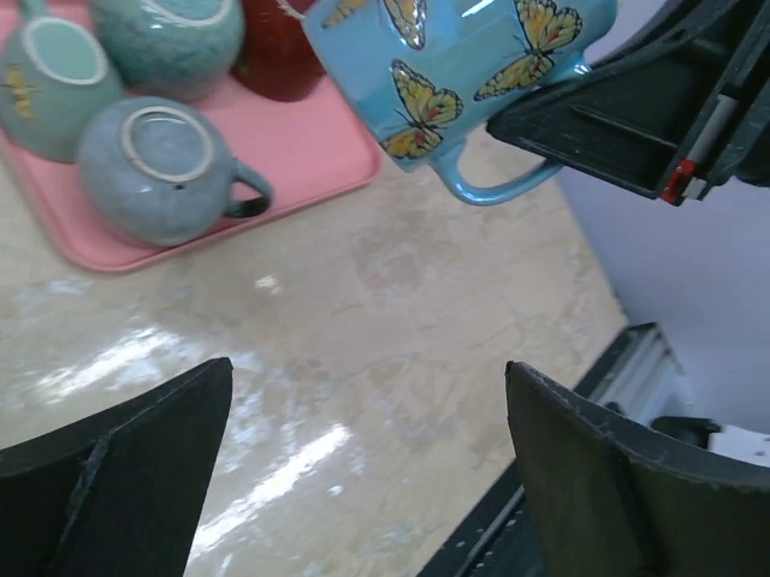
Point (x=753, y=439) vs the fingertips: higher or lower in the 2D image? lower
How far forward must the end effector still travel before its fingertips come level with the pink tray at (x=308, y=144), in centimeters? 33.5 centimeters
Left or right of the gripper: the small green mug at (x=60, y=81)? left
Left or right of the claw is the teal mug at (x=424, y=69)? right
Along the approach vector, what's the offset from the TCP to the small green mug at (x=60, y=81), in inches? 8.4 inches
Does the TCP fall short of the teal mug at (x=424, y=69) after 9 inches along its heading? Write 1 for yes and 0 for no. 0
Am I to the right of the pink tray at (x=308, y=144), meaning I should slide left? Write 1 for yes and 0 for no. 1
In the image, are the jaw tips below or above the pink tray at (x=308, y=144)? below
